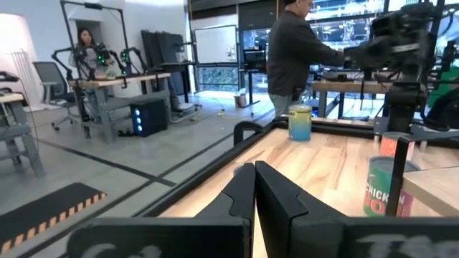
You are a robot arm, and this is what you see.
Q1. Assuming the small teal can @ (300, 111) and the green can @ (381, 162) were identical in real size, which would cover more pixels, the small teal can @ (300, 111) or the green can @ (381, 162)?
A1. The green can

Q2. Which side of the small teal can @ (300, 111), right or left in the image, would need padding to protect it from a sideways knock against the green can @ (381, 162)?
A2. Right

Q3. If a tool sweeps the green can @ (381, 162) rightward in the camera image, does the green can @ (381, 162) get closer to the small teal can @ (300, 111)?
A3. No

